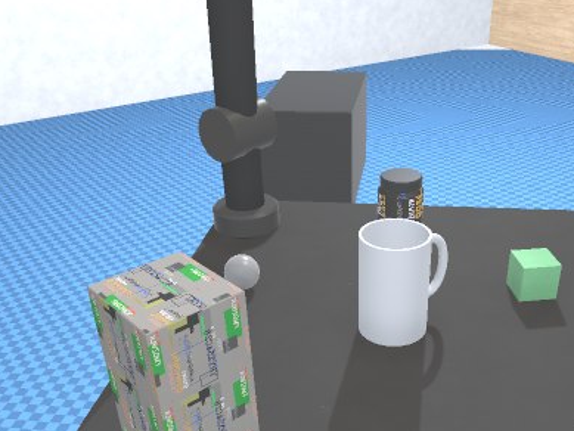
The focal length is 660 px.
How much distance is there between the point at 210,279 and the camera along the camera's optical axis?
44.2cm

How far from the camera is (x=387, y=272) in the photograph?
64.3cm

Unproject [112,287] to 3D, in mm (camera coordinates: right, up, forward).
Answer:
(-115, -48, 440)

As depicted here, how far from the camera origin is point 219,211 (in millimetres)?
933

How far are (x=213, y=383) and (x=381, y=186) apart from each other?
48.0 cm

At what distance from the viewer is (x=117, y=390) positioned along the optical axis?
0.470 m

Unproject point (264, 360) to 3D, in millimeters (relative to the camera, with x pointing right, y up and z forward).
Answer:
(-23, -150, 668)

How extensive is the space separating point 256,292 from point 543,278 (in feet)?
1.104

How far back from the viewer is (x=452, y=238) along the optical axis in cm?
89.8

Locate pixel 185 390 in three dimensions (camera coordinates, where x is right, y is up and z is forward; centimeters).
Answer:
(-6.6, -11.3, 41.8)

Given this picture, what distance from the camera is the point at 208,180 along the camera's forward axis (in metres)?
2.820

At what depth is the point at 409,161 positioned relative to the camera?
2.916 meters

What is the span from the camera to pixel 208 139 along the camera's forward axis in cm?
89.8

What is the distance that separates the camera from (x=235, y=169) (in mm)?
905
